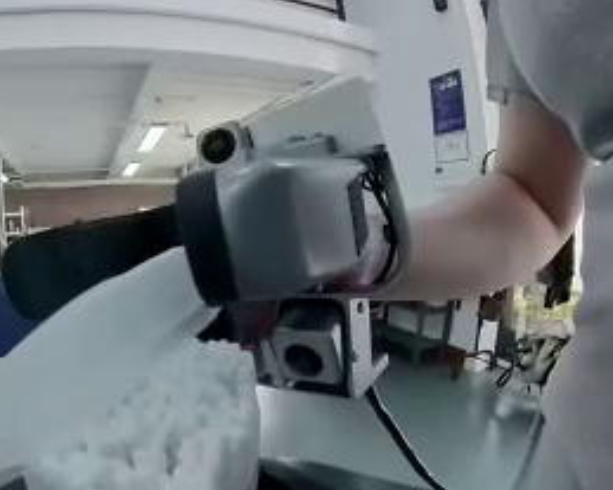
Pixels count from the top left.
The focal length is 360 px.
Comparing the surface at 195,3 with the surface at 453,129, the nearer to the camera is the surface at 195,3.
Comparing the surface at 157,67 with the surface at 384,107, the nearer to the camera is the surface at 157,67.
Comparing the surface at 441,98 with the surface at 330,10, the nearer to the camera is the surface at 441,98.
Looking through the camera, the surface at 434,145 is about 2.99 metres away.
